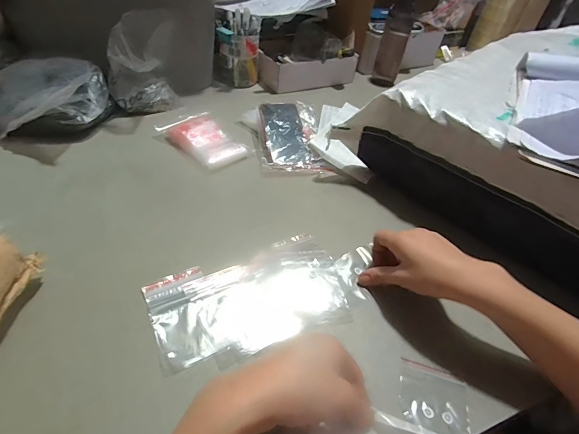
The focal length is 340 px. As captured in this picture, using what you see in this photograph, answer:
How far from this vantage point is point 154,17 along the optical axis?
1.924 ft

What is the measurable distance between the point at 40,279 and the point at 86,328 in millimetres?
95

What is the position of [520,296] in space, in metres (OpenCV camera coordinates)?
(0.225, 0.077, 0.334)

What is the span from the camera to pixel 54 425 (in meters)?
0.29

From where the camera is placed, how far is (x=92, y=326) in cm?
35.7

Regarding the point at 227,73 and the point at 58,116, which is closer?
the point at 58,116

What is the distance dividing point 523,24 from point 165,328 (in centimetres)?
139.0

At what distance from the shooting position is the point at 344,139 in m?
0.56

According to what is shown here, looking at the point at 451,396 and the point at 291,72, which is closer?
the point at 451,396

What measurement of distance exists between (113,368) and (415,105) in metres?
0.49

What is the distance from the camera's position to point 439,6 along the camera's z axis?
1.10 meters

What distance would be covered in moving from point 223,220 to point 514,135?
1.309 feet

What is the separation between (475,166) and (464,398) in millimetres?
284

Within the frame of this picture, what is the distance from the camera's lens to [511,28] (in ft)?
3.68

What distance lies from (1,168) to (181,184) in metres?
0.27

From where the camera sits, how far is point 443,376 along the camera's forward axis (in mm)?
362

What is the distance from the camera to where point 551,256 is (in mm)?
453

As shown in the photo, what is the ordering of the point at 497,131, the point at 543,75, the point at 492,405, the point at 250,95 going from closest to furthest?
the point at 492,405, the point at 497,131, the point at 543,75, the point at 250,95

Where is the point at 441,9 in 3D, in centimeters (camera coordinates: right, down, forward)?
(48.7, -66.3, 109.8)

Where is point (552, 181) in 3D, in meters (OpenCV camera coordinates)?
(0.309, -0.042, 0.404)

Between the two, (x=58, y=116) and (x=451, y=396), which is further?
(x=58, y=116)

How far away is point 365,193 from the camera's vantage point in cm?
58.7

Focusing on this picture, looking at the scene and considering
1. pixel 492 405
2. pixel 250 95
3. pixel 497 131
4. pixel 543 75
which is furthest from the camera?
pixel 250 95
